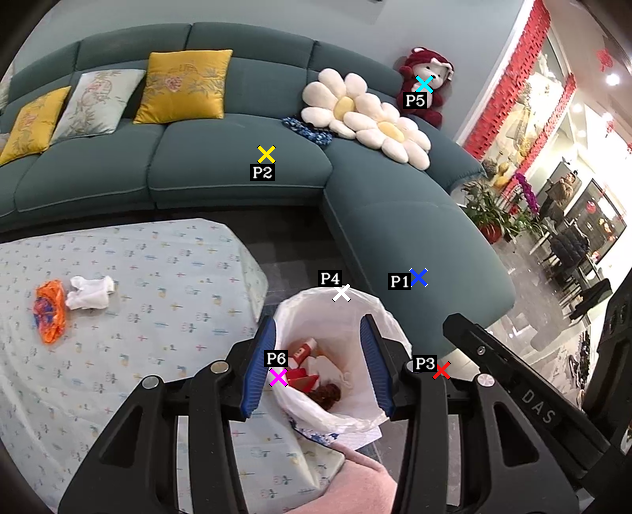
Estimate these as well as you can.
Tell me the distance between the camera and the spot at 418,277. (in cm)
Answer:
I'd estimate 63.5 cm.
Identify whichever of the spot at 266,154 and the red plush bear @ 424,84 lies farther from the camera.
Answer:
The red plush bear @ 424,84 sits farther back.
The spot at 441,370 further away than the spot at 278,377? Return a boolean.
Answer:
true
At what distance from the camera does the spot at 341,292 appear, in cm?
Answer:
Somewhere near 43.7 cm.
